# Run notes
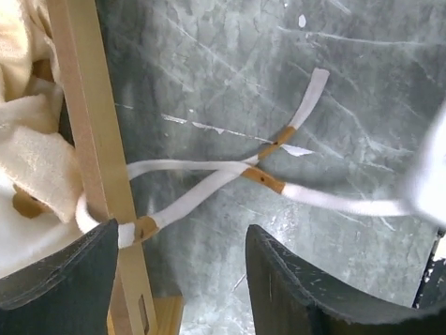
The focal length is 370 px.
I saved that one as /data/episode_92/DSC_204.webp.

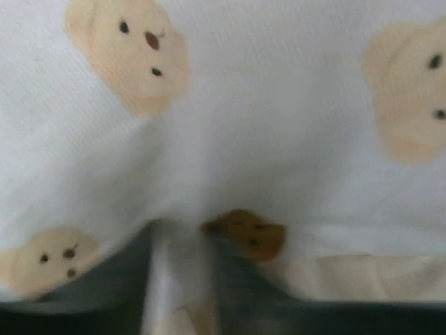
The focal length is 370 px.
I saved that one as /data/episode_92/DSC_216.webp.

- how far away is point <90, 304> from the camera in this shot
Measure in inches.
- 2.6 in.
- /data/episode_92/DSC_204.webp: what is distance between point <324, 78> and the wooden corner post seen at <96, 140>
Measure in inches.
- 6.5 in.
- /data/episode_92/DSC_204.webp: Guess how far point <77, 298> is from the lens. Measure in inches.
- 3.7 in.
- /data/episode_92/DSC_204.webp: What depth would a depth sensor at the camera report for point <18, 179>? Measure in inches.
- 6.0 in.
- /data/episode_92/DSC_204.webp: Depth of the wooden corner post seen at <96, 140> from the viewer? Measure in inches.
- 6.6 in.
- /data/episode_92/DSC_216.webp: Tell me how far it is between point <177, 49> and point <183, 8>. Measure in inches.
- 0.4 in.
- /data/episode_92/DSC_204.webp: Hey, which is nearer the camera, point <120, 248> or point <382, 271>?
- Point <120, 248>.
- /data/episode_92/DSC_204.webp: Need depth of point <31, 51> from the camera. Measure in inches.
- 6.3 in.
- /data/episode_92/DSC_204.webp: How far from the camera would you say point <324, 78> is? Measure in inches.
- 10.3 in.
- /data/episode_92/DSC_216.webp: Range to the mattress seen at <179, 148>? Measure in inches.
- 4.3 in.
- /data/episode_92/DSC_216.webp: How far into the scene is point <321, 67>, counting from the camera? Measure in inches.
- 3.8 in.
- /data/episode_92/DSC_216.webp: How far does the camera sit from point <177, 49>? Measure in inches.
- 3.8 in.
